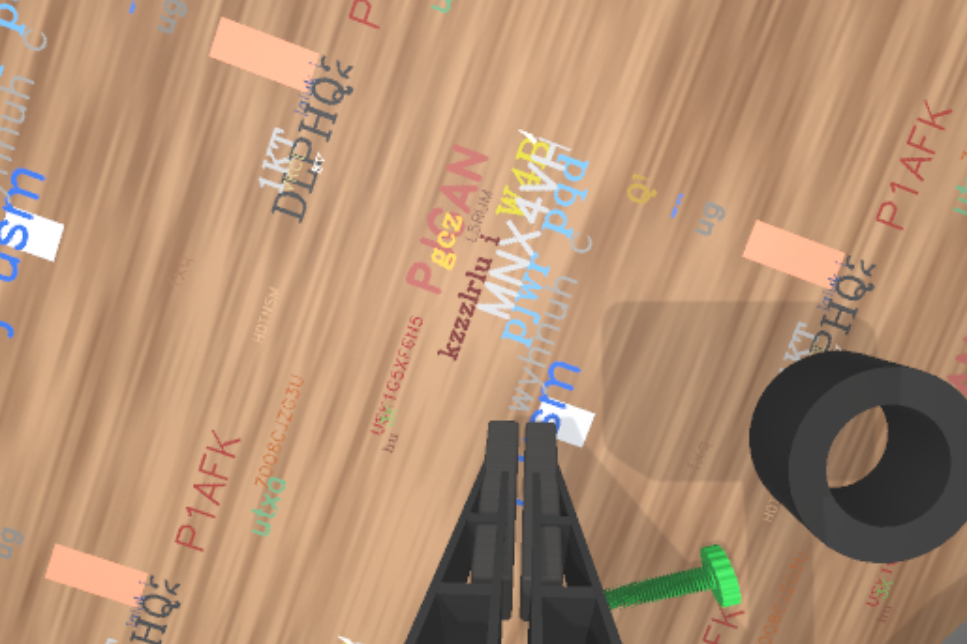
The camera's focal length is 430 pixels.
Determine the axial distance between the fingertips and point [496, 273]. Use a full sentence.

Along the gripper's pointing direction, point [496, 273] lies ahead of the fingertips by 1.3 inches.

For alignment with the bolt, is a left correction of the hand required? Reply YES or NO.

NO

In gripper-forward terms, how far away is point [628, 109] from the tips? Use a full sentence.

The remaining forward travel before the fingers are even with point [628, 109] is 2.2 inches.

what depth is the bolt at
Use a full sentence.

Relative to the camera, the bolt sits at a depth of 4.8 inches.

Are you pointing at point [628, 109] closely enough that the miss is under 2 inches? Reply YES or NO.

NO

